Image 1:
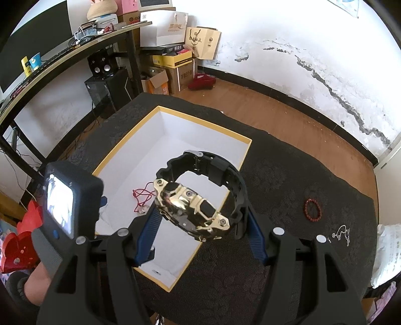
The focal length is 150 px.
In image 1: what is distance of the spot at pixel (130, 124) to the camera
Approx. 47.5 cm.

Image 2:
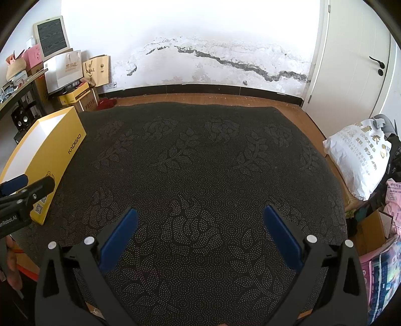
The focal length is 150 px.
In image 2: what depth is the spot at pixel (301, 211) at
Approx. 23.7 cm.

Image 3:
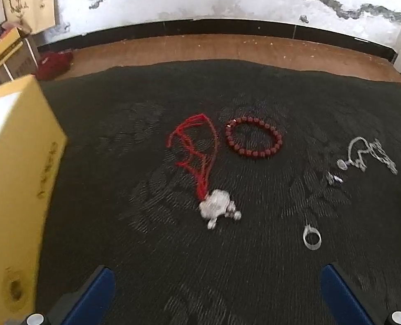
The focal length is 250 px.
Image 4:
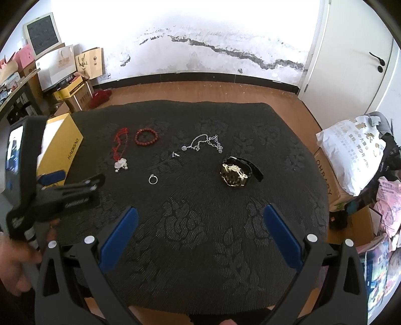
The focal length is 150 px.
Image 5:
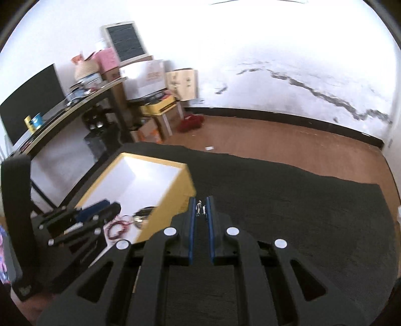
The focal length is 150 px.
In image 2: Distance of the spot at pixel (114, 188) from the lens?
Approx. 26.5 cm.

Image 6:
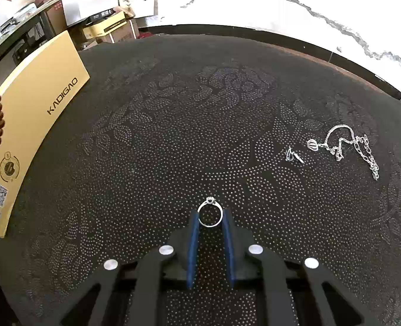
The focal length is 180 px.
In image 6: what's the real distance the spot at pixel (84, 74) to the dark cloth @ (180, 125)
Approx. 22.1 cm.

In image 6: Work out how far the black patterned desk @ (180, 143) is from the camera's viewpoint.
Approx. 16.2 cm.

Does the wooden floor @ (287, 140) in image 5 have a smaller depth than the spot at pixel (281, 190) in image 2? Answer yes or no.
No.

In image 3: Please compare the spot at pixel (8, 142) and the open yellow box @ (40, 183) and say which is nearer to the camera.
The spot at pixel (8, 142).

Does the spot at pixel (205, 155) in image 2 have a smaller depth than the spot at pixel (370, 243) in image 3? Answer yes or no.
No.

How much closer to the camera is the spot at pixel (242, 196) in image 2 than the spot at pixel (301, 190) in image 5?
8.2 cm.

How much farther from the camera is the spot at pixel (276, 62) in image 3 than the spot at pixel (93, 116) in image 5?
28.3 cm.

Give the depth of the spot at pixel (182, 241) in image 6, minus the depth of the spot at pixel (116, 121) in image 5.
-102.3 cm.

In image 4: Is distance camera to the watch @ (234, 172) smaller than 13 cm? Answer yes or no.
No.

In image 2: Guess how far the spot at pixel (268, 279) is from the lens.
Approx. 16.4 cm.

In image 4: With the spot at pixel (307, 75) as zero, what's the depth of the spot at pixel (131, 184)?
Approx. -87.4 cm.

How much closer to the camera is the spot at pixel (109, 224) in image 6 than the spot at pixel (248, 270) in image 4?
8.5 cm.

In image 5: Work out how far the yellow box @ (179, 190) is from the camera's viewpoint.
Approx. 34.0 cm.

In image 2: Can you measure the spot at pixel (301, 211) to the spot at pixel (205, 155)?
Approx. 23.1 cm.

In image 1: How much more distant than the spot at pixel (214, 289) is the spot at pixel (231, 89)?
Approx. 118.0 cm.

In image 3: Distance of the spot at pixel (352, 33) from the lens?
Approx. 131.8 cm.

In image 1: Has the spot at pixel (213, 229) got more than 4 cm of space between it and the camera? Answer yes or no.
Yes.

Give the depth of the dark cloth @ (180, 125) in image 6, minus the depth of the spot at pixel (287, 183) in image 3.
-8.5 cm.

